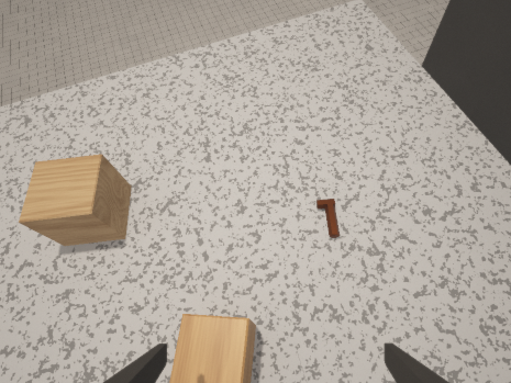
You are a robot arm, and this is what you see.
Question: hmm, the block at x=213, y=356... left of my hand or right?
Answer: left

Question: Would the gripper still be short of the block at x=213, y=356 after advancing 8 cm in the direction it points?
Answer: No.

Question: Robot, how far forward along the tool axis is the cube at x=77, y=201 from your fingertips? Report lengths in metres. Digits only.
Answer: 0.090

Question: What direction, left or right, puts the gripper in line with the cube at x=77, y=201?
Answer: left

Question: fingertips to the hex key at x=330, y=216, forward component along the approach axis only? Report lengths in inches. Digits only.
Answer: 4.9

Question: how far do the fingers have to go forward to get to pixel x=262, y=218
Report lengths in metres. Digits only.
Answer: 0.136

